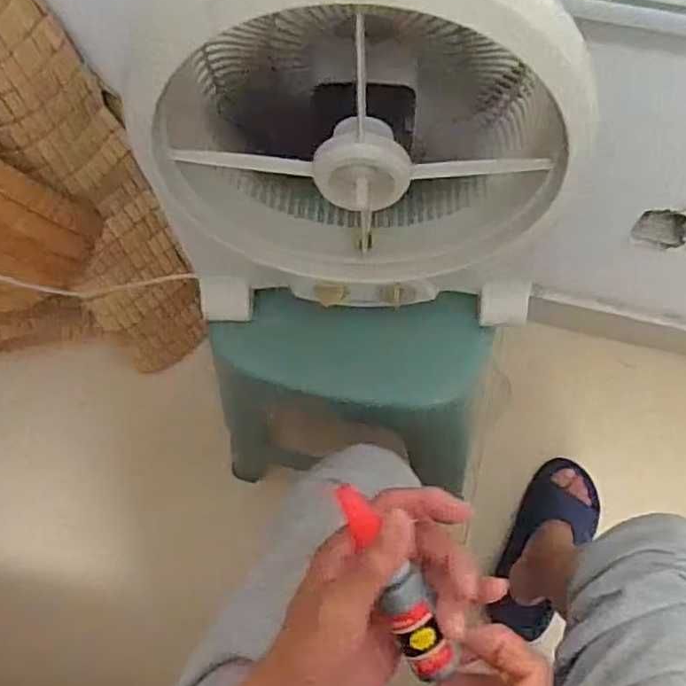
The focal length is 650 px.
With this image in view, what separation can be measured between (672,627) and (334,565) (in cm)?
26.8

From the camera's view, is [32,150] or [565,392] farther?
[565,392]

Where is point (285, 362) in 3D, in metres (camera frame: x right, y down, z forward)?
(-0.055, 0.019, 0.648)

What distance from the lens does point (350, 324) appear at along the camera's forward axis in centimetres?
64.4

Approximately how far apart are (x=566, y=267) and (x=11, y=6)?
2.839ft

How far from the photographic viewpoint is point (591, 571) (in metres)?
0.516

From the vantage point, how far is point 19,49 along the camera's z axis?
27.44 inches

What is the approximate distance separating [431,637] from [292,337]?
366 millimetres

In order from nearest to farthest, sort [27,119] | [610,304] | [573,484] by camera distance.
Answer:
[27,119] → [573,484] → [610,304]

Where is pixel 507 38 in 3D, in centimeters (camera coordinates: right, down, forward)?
(8.6, -15.9, 33.0)

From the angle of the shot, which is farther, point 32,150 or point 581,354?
point 581,354

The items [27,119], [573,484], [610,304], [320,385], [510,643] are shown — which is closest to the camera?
[510,643]

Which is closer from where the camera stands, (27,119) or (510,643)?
(510,643)

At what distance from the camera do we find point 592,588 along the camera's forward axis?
0.504 meters

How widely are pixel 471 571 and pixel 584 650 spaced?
0.735ft

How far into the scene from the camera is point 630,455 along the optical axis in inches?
45.96

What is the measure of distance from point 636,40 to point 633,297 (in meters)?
0.589

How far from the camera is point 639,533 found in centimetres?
50.5

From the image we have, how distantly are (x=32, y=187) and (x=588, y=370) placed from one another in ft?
3.077

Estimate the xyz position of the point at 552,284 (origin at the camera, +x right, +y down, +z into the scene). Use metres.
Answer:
(0.374, -0.103, 1.123)

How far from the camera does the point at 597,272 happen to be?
108.6 cm

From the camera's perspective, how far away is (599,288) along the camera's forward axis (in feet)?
3.577

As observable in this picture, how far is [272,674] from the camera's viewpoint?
0.315 m
